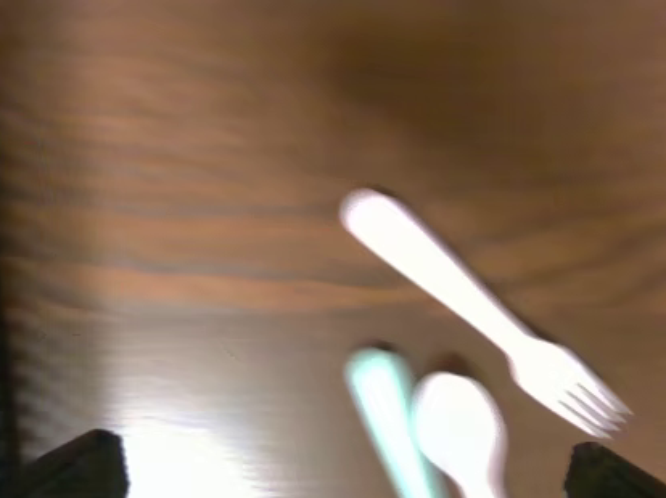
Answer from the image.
- Sweeping the gripper from the image's right edge toward its left edge, which object does it meet first, the mint green fork at (x=380, y=379) or the white fork at (x=550, y=375)?
= the white fork
- When shrinking the frame from the left edge only, which survives the crop longest, the mint green fork at (x=380, y=379) or the white fork at (x=550, y=375)?
= the white fork
